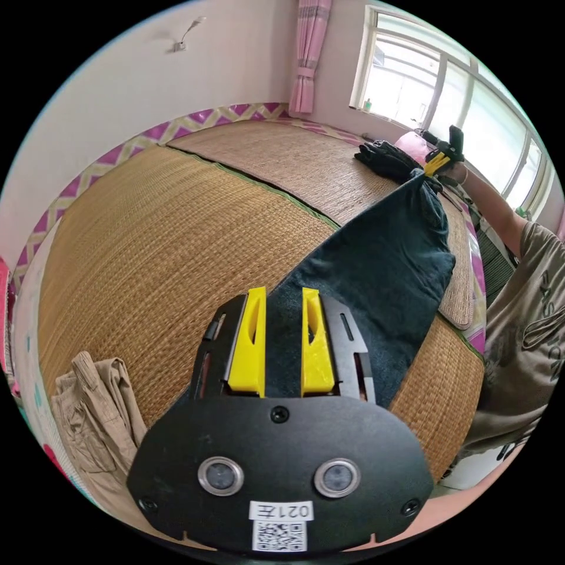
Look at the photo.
the woven bed mat at x=148, y=235 z-depth = 29.0 centimeters
the spot at x=293, y=195 z-depth = 38.2 centimeters
the spot at x=189, y=162 z-depth = 50.3 centimeters
the blue jeans at x=376, y=264 z-depth = 27.6 centimeters
the spot at x=396, y=381 z-depth = 18.7 centimeters
